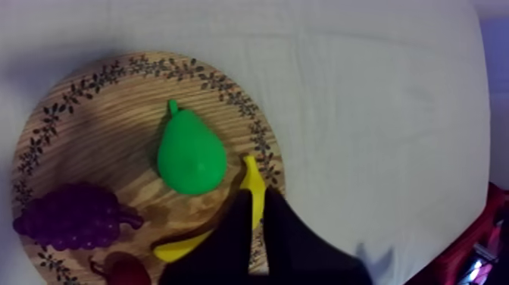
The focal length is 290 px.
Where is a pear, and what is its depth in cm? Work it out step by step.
Position in the image: (192, 155)
Edge pixels: (185, 193), (201, 120)
Apparent span = sqrt((201 - 185)^2 + (193 - 120)^2) = 75 px
True span: about 7.6 cm
Distance = focal length * true span / apparent span = 290 * 7.6 / 75 = 29.4 cm
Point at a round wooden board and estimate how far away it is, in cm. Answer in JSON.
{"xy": [91, 136], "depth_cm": 27.7}
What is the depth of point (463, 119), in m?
0.65
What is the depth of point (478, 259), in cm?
72.1
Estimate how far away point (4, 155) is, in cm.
23.5
